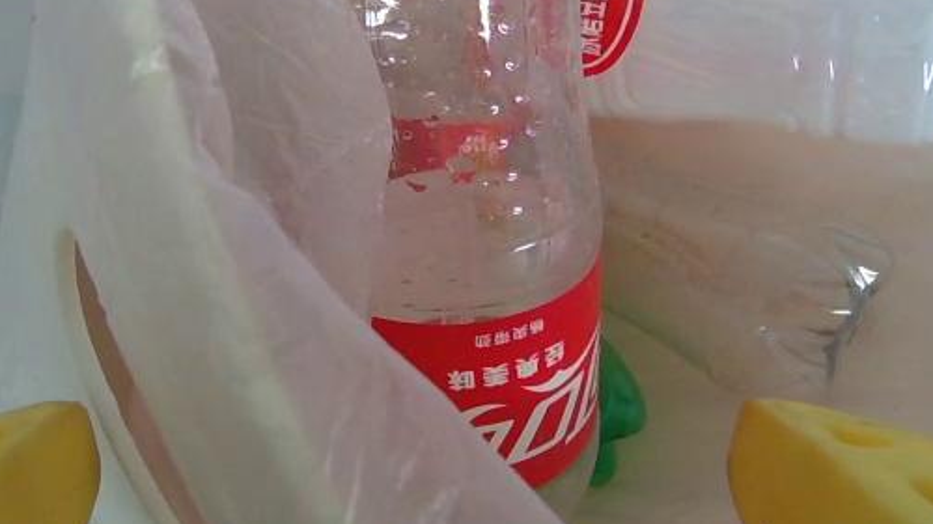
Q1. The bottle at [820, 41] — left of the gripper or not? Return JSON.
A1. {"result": false}

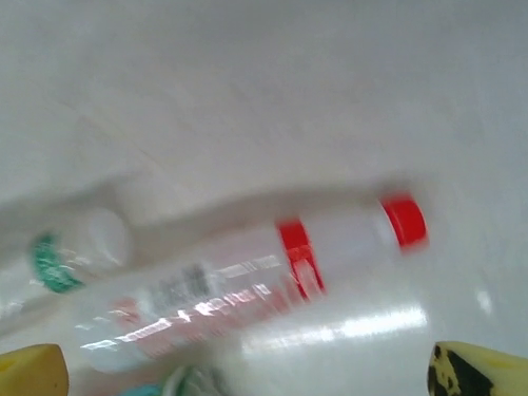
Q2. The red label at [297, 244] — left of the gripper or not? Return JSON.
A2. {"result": false}

